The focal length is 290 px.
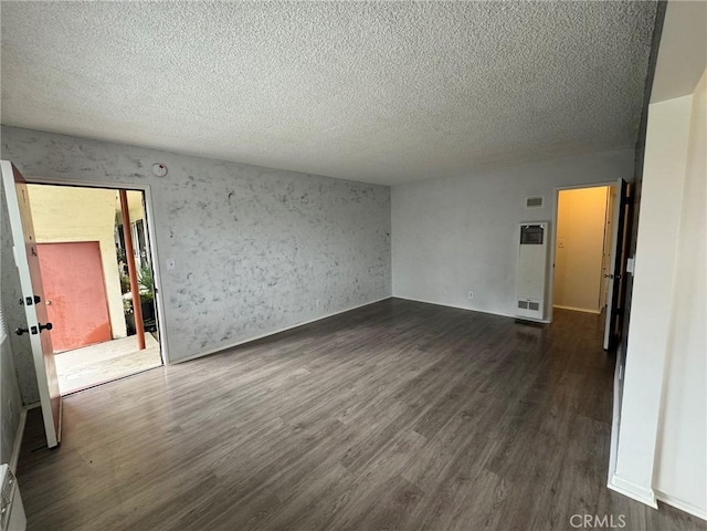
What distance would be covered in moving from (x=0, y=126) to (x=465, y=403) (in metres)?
4.53

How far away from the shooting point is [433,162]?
413 centimetres

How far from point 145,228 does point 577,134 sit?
4.82 meters

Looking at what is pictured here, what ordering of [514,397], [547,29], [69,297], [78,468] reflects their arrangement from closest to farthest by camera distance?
[547,29], [78,468], [514,397], [69,297]

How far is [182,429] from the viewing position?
90.6 inches

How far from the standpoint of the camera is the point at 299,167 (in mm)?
4270

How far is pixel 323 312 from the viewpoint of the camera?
5.19 meters

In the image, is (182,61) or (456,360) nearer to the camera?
(182,61)

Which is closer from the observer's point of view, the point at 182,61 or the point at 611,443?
the point at 182,61

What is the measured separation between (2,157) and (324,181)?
3.58 meters

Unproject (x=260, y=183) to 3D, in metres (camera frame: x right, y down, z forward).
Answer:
(-1.32, -1.17, 4.12)

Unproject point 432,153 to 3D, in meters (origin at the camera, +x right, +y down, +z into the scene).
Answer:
(0.99, -1.40, 3.64)

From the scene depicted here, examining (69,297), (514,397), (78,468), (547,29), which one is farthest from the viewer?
(69,297)

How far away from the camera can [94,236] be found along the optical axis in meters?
4.96

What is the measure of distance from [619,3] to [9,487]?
3.42 m

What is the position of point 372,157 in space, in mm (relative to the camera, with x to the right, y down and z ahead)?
(250, -1394, 3764)

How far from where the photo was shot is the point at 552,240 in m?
4.37

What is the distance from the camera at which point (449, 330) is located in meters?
4.39

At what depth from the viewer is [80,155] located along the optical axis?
2.76m

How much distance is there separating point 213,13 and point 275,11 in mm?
266

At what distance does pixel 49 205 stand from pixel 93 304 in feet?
5.58

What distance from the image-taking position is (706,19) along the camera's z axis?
2.86 ft

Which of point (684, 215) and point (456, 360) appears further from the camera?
point (456, 360)
